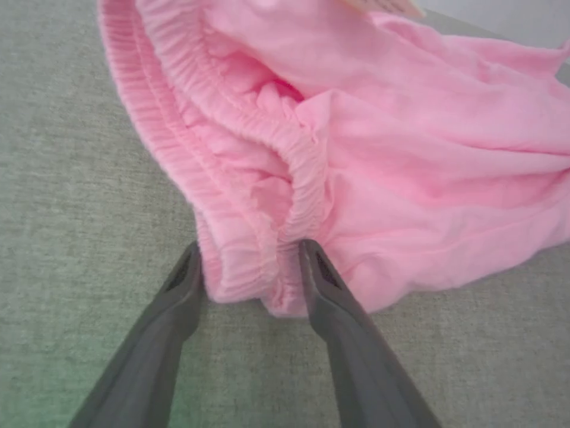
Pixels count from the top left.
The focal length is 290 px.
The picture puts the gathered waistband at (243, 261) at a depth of 9 cm.
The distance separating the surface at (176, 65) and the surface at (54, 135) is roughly 5 cm.
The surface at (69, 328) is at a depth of 8 cm.
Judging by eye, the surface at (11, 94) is 10 cm from the camera.
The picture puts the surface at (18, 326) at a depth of 8 cm.
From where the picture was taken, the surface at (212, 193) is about 9 cm away.
